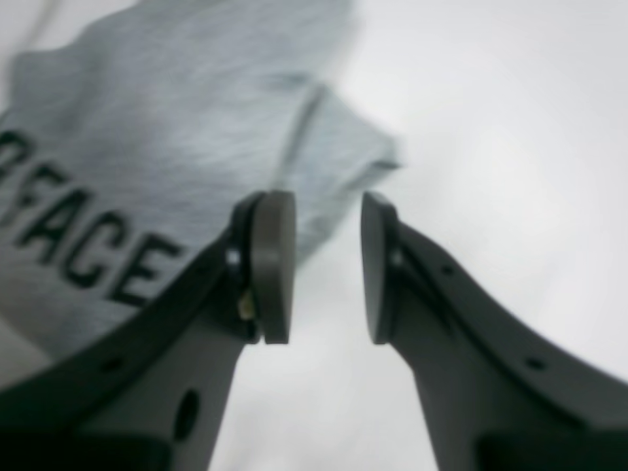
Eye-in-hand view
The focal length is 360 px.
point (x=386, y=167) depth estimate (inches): 10
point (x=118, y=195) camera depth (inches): 9
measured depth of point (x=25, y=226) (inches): 9
